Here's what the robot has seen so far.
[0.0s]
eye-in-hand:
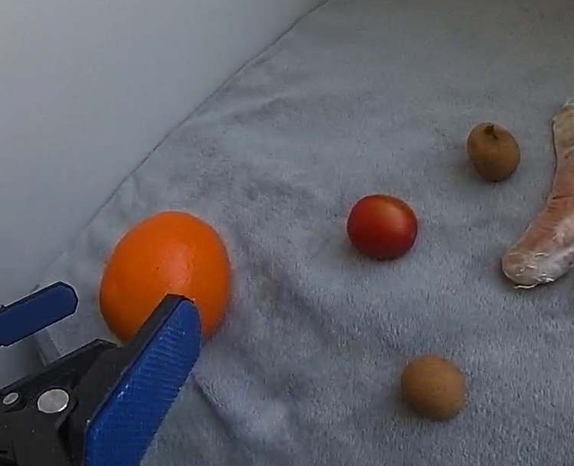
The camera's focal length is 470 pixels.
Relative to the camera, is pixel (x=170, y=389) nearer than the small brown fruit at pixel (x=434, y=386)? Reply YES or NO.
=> YES
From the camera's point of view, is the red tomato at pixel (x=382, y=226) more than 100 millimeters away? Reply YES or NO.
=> YES
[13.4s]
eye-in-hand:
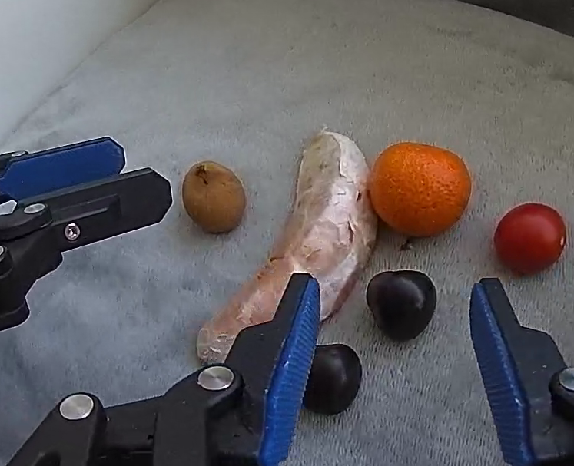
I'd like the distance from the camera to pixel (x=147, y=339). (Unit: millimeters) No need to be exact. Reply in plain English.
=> Depth: 186 millimeters.
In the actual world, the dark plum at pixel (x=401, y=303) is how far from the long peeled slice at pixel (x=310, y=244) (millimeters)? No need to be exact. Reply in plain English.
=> It comes to 37 millimeters.
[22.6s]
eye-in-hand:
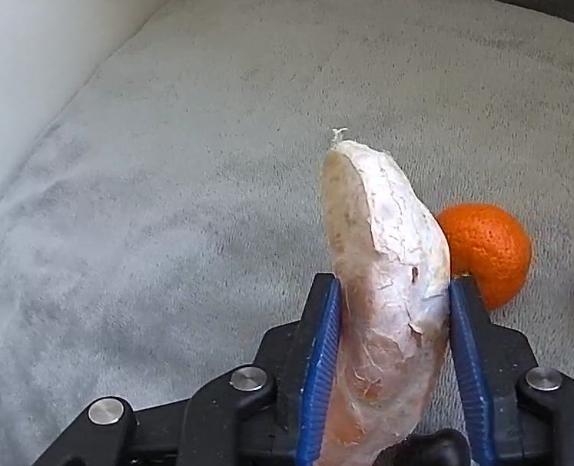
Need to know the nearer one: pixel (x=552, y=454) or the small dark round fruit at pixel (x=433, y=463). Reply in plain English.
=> Pretty sure it's pixel (x=552, y=454).
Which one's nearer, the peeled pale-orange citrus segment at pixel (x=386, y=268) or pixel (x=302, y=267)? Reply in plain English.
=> The peeled pale-orange citrus segment at pixel (x=386, y=268).
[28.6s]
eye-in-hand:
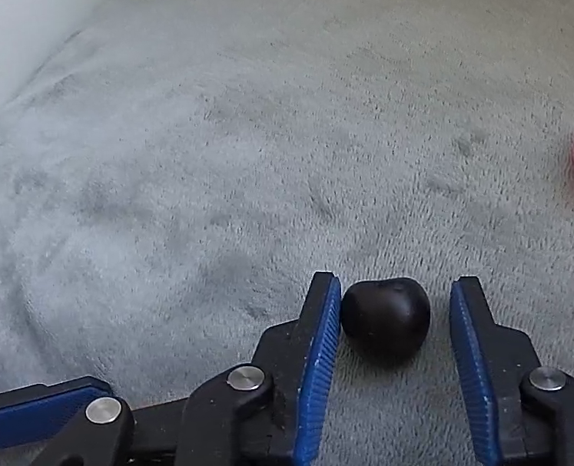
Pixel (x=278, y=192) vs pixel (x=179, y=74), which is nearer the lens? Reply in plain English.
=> It's pixel (x=278, y=192).
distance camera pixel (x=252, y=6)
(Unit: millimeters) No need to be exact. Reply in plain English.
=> The depth is 226 millimeters.
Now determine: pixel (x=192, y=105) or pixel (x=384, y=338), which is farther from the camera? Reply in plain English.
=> It's pixel (x=192, y=105).
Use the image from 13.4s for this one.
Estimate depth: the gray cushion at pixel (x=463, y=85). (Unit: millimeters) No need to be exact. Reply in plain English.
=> Roughly 208 millimeters from the viewpoint.
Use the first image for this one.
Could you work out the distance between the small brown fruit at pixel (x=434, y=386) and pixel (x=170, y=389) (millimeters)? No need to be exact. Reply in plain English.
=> Approximately 110 millimeters.
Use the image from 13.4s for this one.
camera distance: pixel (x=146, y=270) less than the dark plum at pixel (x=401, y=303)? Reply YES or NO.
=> NO
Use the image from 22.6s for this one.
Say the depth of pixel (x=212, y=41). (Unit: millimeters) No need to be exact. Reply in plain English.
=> The camera is 276 millimeters from pixel (x=212, y=41).
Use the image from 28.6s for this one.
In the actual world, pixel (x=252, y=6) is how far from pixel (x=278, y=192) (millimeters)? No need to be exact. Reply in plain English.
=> Around 120 millimeters.
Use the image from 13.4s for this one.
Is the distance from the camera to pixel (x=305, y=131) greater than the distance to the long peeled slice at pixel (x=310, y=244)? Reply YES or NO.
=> YES
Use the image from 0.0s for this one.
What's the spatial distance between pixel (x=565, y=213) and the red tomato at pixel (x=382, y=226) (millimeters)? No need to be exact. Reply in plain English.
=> Roughly 84 millimeters in a straight line.
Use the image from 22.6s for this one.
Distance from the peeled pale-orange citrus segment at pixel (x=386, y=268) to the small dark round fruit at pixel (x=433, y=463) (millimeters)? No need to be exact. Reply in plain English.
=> Best guess: 65 millimeters.
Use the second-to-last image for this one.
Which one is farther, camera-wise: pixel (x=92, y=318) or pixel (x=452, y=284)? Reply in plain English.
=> Pixel (x=92, y=318) is further.
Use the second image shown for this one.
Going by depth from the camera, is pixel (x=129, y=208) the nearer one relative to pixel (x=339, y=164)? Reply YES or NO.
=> YES
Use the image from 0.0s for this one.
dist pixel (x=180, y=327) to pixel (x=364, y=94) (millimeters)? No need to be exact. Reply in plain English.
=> ~227 millimeters
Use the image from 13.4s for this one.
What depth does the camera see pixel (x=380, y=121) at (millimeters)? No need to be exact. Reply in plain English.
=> Maybe 211 millimeters.
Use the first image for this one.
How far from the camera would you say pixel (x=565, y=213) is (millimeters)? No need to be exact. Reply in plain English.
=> Around 185 millimeters.
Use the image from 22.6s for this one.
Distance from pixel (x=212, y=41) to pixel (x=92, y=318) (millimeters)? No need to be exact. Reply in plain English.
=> Around 177 millimeters, point to point.
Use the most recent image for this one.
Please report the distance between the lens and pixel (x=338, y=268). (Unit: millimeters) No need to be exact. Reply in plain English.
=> The camera is 143 millimeters from pixel (x=338, y=268).
